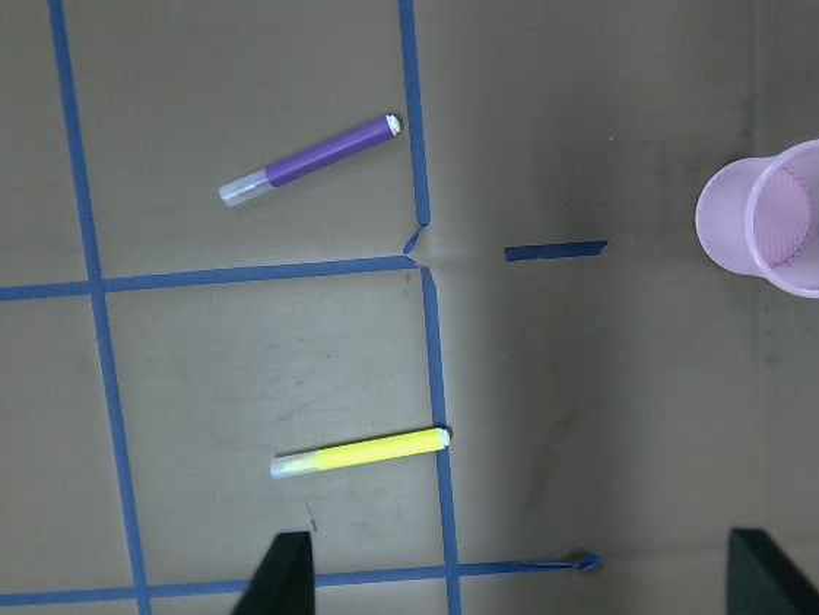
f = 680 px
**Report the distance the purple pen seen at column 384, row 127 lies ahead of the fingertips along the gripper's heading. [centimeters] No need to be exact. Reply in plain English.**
To be level with the purple pen seen at column 384, row 127, the gripper must still advance 32 cm.

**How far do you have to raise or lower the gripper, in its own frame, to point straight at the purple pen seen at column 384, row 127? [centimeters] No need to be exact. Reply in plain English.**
The TCP, moving up or down in gripper coordinates to center on the purple pen seen at column 384, row 127, needs to go 14 cm up.

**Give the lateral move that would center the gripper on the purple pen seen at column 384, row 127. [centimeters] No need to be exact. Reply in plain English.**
The horizontal offset in the image from the tool tip to the purple pen seen at column 384, row 127 is 7 cm to the left.

